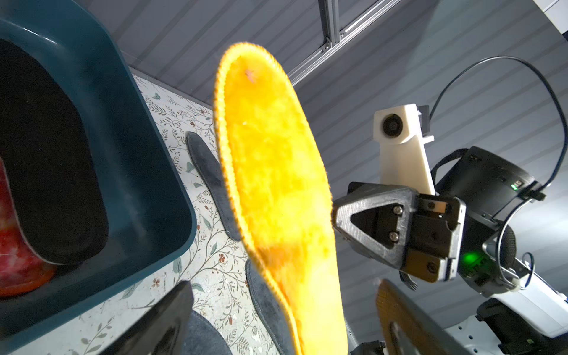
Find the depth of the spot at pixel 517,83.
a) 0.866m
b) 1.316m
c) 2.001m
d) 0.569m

d

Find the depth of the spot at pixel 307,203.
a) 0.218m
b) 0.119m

b

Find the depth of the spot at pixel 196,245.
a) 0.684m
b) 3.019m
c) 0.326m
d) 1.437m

c

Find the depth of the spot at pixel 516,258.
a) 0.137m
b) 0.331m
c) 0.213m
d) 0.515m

c

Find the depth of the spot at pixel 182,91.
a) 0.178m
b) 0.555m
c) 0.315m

b

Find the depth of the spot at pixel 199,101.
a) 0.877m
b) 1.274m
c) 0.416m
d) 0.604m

d

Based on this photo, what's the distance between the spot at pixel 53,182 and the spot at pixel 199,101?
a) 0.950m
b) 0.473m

b

